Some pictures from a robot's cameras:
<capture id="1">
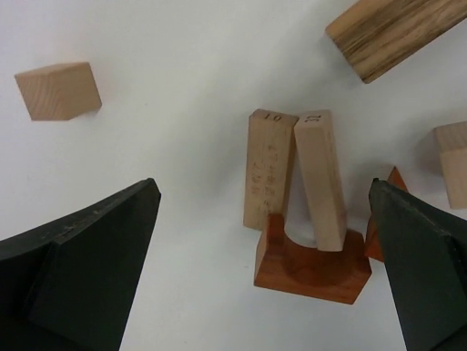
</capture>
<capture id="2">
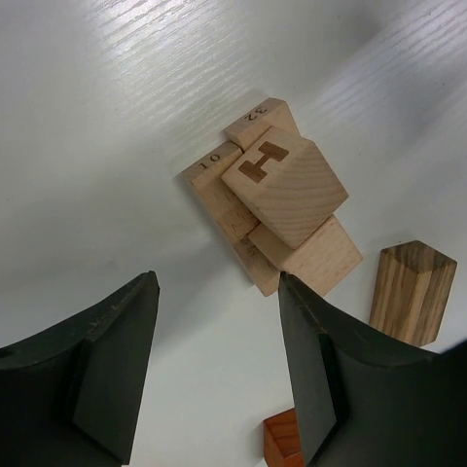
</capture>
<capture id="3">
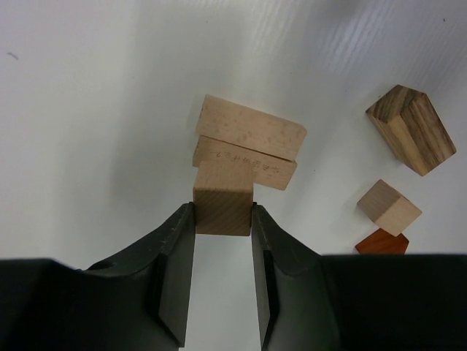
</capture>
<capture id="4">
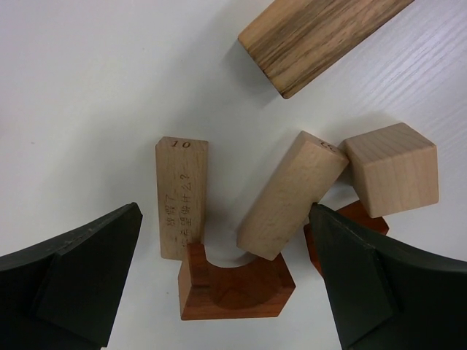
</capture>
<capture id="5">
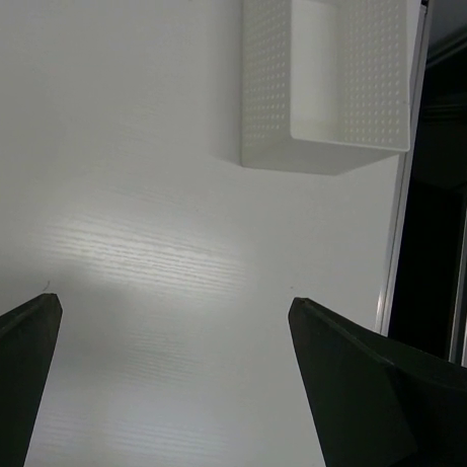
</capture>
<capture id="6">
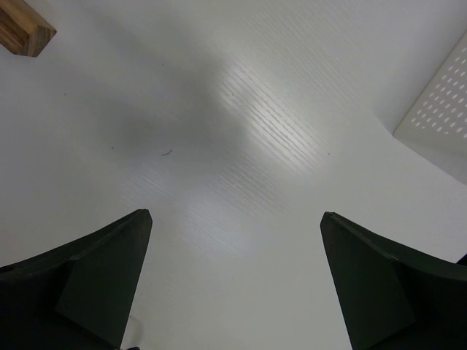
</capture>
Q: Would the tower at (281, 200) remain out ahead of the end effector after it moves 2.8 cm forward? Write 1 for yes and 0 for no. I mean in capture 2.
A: 0
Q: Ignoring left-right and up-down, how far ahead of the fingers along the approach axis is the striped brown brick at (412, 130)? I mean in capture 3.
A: 6.6 cm.
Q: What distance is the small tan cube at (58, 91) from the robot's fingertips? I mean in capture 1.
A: 14.1 cm.
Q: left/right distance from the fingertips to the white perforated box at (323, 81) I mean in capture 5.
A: Right: 17.0 cm.
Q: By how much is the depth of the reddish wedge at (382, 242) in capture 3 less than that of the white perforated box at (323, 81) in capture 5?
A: 18.3 cm.
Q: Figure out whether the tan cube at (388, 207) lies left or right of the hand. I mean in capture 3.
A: Right.
